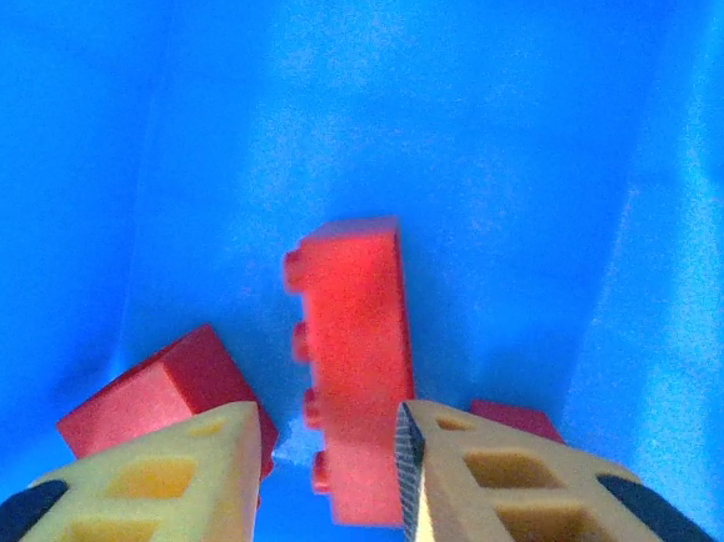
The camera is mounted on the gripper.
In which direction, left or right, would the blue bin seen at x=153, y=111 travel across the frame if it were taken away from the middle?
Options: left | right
left

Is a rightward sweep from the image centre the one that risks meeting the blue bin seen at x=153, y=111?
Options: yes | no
no

